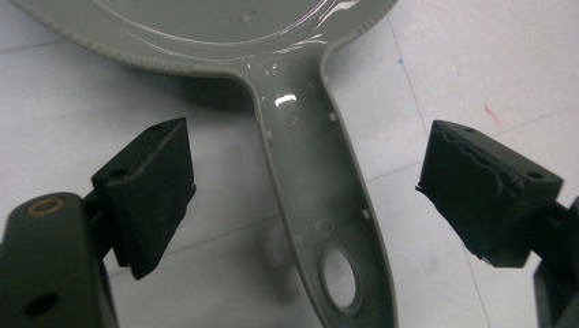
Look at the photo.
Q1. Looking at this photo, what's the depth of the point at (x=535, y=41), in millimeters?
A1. 159

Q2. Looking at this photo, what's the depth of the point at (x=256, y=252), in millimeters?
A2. 124

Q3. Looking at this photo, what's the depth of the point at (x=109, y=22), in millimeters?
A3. 117

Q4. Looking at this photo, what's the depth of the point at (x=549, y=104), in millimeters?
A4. 158

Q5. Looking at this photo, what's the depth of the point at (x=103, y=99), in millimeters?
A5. 116

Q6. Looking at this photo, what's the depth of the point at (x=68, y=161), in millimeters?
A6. 112

